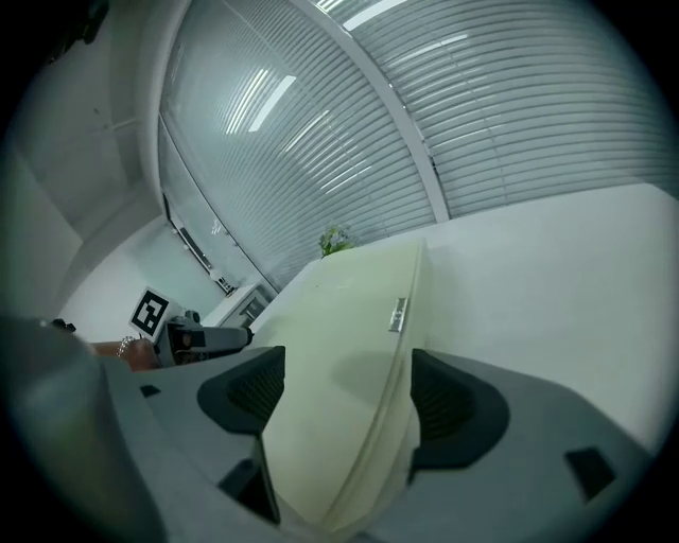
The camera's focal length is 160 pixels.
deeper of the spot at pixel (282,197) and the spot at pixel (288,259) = spot at pixel (288,259)
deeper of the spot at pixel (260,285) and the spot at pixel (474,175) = spot at pixel (260,285)
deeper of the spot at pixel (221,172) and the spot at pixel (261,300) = spot at pixel (261,300)
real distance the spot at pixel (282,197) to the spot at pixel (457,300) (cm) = 62
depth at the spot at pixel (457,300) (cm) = 19
